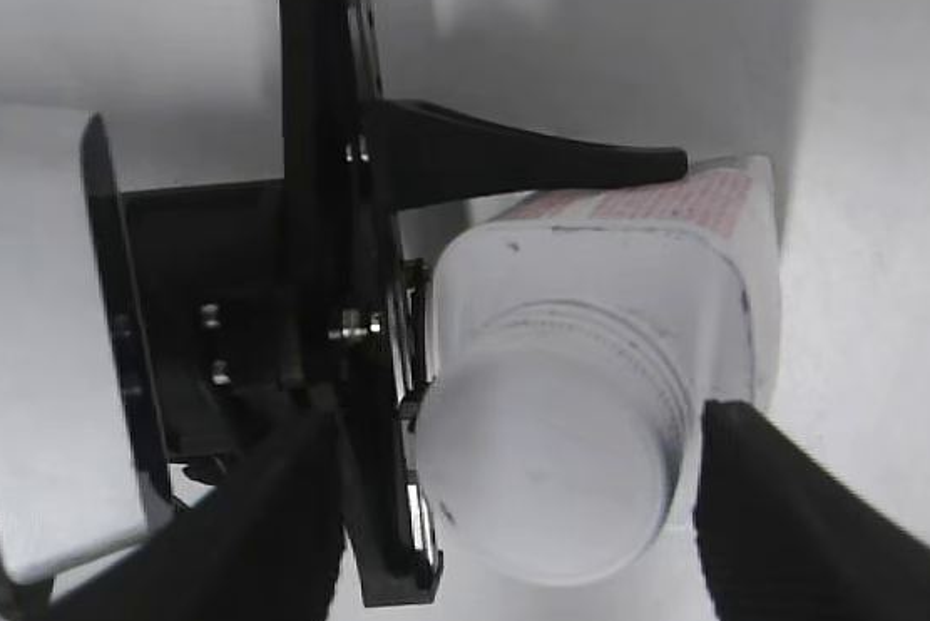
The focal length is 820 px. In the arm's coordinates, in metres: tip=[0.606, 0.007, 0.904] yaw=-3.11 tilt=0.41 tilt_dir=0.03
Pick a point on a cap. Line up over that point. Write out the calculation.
Cap: pixel (551, 469)
Spot straight below the gripper: (522, 464)
Gap right in the image ≈ 0.005 m
Gap up in the image ≈ 0.000 m
Image right, in the arm's axes = (cos(yaw), sin(yaw)) = (cos(-3.11), sin(-3.11)) = (-1.000, -0.032)
Image up, in the arm's axes = (-sin(yaw), cos(yaw)) = (0.032, -1.000)
Move = gap right × image right + gap up × image up = 0.005 × (-1.000, -0.032) + 0.000 × (0.032, -1.000) = (-0.005, 0.000) m
Goal = tip + move = (0.606, 0.007) + (-0.005, 0.000) = (0.601, 0.007) m
Distance to move = √((-0.005)² + 0.000²) = 0.005 m
Lined up already (within 0.02 m)? 0.005 < 0.02, so yes
